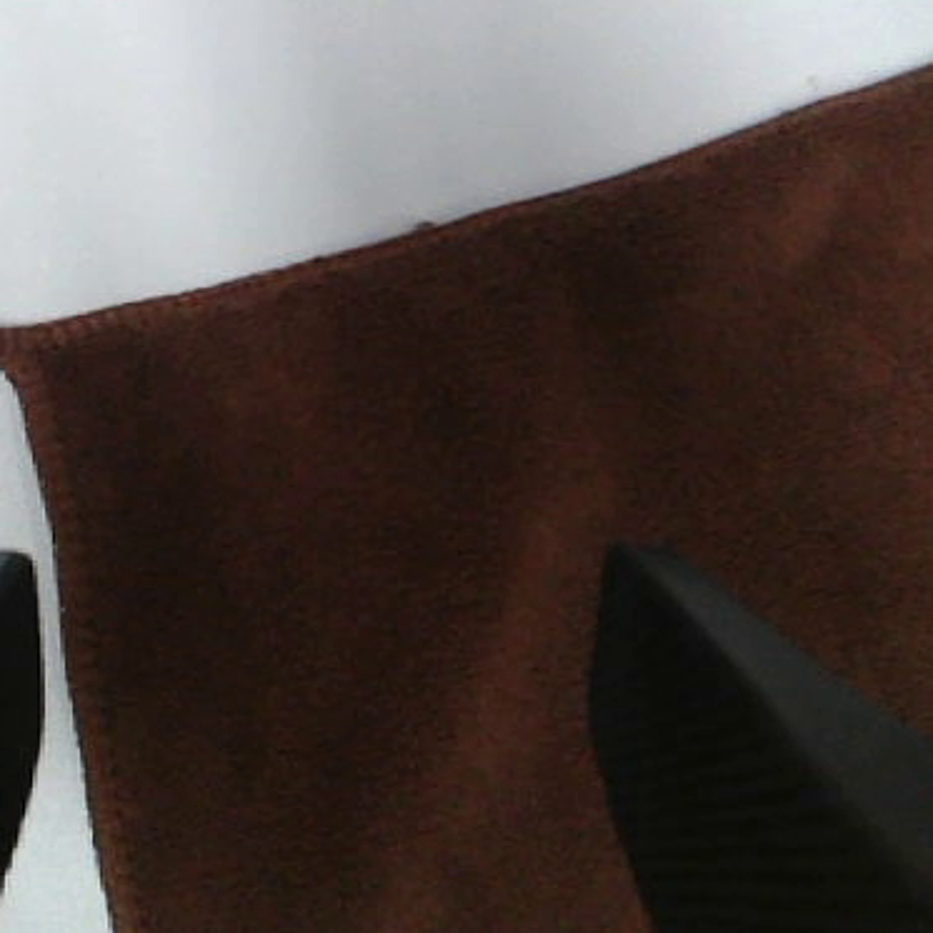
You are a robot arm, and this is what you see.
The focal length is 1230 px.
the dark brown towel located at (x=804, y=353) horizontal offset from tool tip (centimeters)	8 to the right
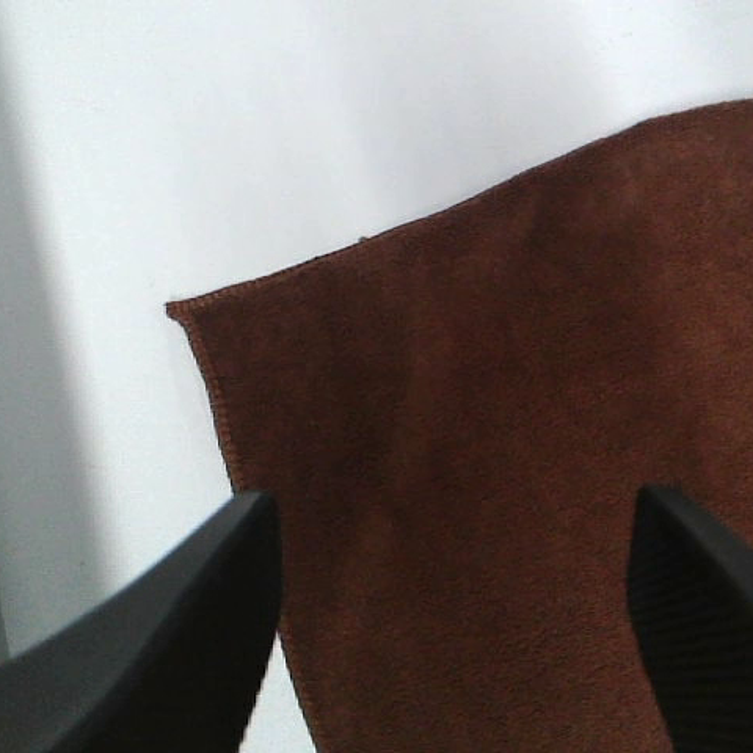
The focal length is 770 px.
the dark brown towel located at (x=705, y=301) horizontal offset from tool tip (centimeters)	9 to the right
